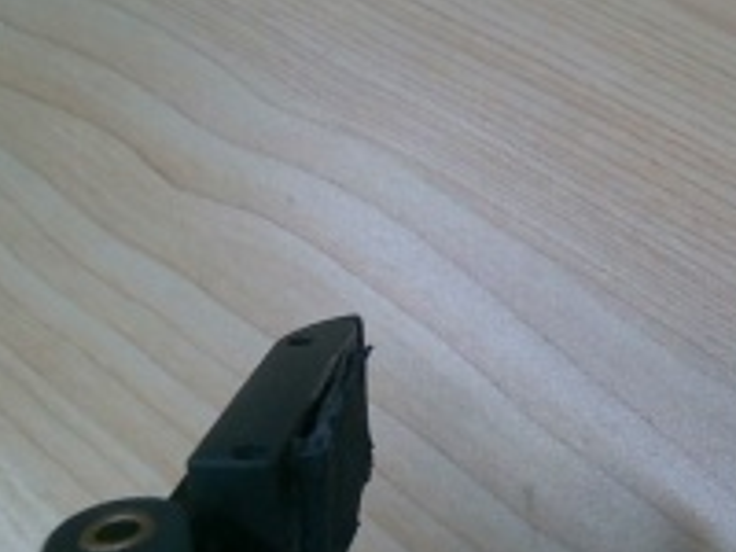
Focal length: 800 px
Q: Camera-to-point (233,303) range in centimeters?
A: 15.2
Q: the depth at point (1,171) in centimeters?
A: 17.9
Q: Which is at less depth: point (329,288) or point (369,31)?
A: point (329,288)
